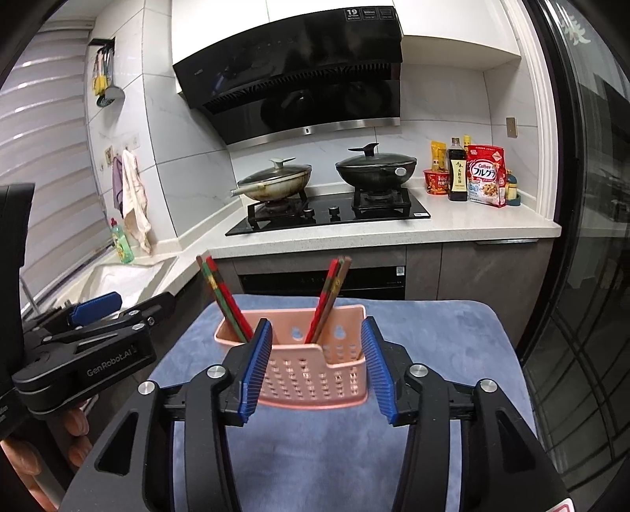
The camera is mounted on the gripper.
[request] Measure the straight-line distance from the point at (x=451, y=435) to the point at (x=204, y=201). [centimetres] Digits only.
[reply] 117.8
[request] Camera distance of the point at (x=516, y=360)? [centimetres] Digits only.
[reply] 29.6
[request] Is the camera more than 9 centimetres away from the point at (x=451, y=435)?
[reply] yes
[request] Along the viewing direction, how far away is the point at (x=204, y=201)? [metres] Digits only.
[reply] 1.020
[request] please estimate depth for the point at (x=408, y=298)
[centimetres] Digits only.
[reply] 81.3
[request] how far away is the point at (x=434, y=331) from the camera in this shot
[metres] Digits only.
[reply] 0.413
